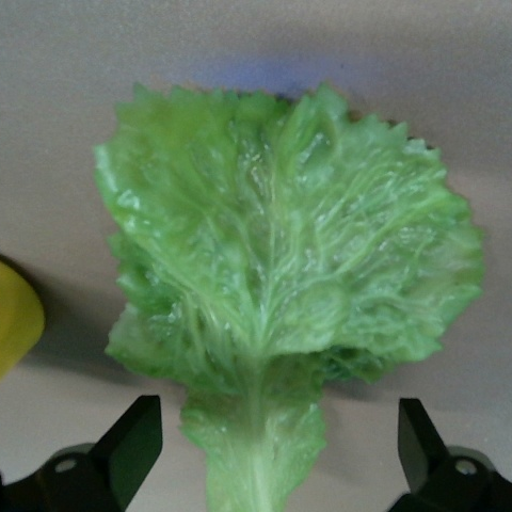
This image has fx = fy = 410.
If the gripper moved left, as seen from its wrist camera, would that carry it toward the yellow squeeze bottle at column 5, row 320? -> yes
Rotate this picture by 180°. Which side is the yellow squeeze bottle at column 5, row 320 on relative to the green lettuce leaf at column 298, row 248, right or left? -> right
